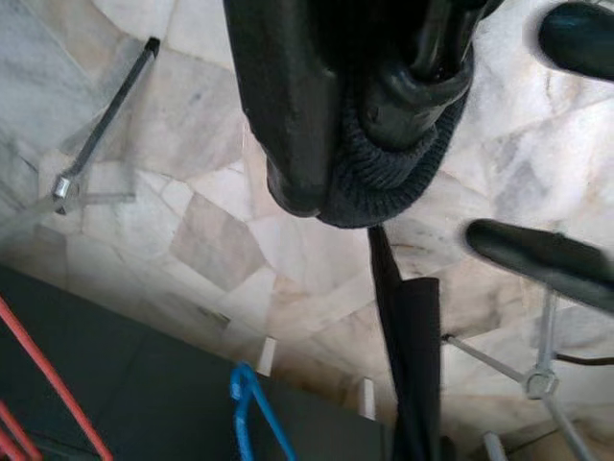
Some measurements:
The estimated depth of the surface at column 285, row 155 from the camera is 64 mm.
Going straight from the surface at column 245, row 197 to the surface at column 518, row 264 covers 918 mm.
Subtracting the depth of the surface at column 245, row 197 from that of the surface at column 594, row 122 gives -217 mm.
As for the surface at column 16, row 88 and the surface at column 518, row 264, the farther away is the surface at column 16, row 88.
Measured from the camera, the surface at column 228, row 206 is 1036 mm away.
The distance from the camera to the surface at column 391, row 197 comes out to 77 mm.
